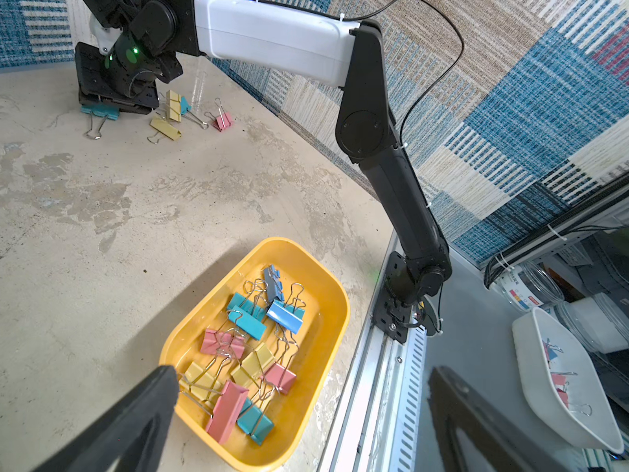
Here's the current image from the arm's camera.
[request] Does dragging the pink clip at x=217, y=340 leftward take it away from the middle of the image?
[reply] yes
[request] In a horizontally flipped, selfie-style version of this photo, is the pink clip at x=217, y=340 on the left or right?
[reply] right
